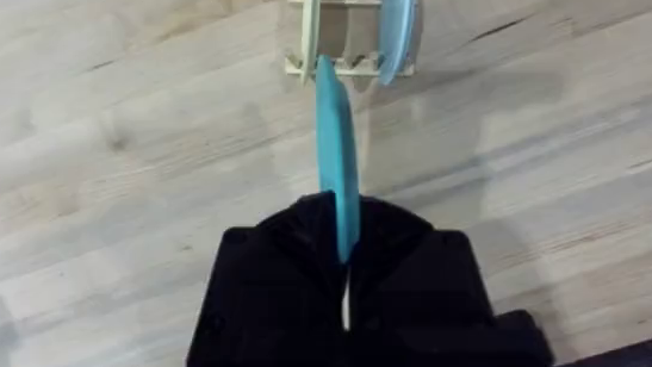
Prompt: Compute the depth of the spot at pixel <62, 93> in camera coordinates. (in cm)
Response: Estimated at 46.9 centimeters.

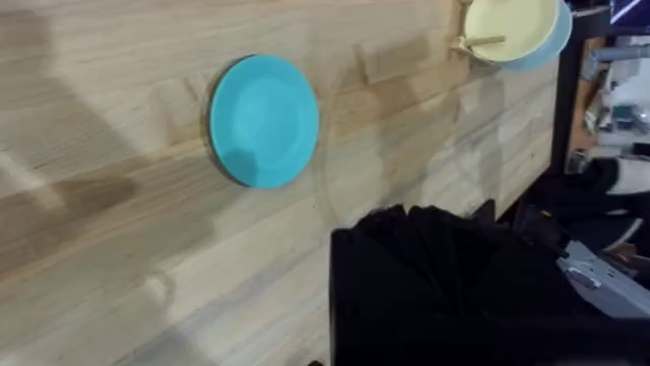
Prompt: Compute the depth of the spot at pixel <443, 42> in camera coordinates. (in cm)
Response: Estimated at 52.2 centimeters.

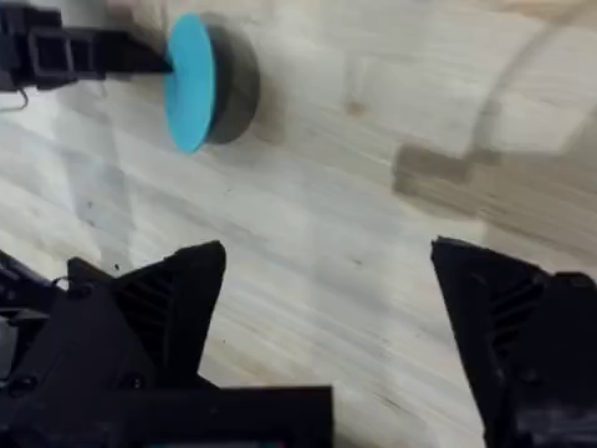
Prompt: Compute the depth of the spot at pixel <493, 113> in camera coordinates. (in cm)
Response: Estimated at 29.8 centimeters.

